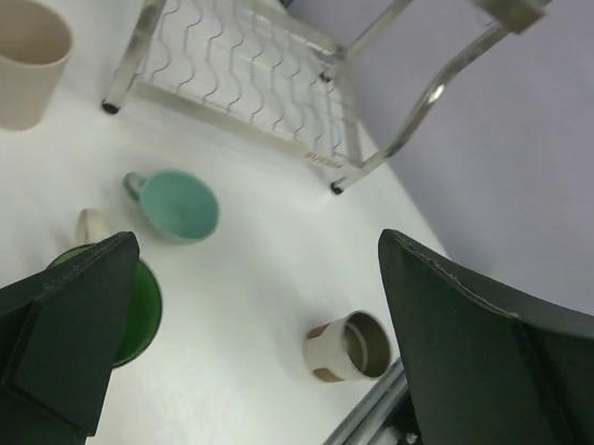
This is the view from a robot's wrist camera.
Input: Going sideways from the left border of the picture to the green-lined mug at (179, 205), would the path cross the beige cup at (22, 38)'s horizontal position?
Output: yes
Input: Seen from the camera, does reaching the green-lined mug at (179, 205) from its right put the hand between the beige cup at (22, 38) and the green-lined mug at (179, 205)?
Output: no
